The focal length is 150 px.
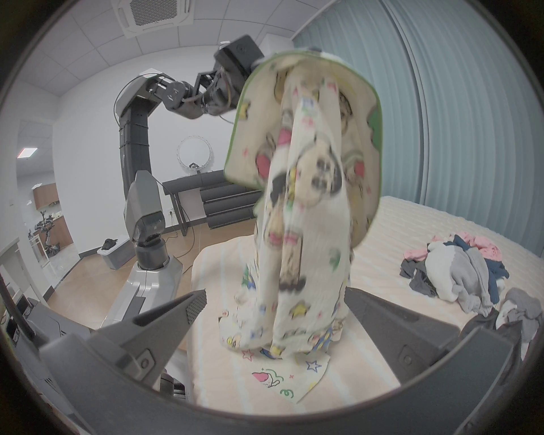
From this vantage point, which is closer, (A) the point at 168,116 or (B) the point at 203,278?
(B) the point at 203,278

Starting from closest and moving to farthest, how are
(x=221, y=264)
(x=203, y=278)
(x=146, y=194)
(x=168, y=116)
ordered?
1. (x=146, y=194)
2. (x=203, y=278)
3. (x=221, y=264)
4. (x=168, y=116)

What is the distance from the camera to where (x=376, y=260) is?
0.418 m

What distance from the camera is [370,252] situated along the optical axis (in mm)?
463

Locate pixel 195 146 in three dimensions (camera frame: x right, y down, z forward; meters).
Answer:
(-1.064, -1.003, 1.794)

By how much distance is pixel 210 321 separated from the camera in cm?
29.2

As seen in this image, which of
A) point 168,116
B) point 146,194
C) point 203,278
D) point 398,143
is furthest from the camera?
point 168,116

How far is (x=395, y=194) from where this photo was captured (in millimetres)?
1156

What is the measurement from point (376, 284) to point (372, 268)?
70 mm

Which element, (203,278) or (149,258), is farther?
(203,278)

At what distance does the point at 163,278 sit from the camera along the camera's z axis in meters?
0.293

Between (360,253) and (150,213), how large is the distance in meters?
0.638

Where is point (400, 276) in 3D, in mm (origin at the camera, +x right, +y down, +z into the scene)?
(381, 172, 329)

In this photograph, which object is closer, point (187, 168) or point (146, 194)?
point (146, 194)

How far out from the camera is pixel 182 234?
1.878 meters

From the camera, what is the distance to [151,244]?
0.964ft

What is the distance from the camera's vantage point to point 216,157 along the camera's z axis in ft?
6.487

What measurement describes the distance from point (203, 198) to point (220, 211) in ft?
0.919

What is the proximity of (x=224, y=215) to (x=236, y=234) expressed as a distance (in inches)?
14.68

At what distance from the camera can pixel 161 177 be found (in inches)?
67.51

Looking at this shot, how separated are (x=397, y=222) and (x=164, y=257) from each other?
0.995 meters

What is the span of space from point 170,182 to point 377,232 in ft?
6.605

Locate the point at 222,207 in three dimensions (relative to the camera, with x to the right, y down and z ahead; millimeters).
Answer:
(-662, -139, 1903)
